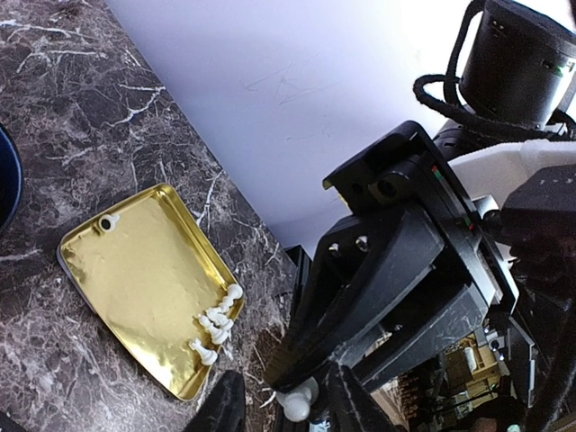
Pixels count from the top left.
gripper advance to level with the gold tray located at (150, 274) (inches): 7
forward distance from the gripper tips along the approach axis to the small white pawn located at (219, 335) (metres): 0.16
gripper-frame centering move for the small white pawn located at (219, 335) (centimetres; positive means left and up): [7, -14]
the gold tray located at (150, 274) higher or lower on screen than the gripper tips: higher
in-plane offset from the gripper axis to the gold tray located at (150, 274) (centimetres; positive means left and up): [13, -7]
